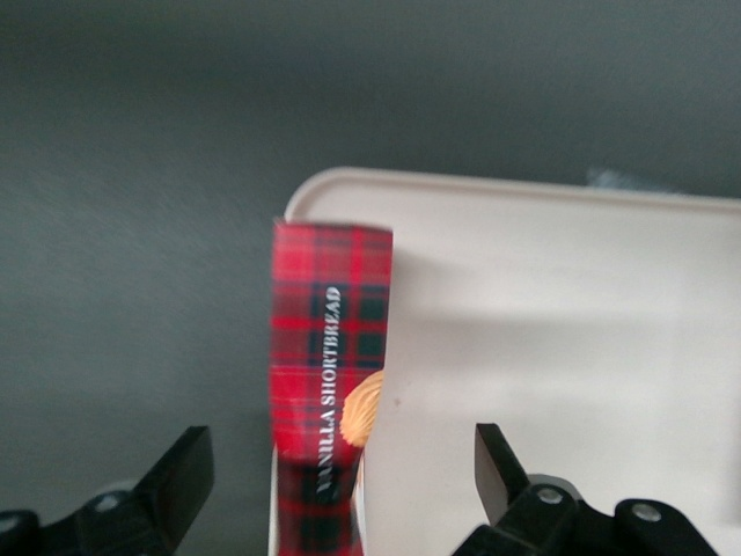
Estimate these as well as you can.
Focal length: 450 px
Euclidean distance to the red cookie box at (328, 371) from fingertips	2.3 centimeters
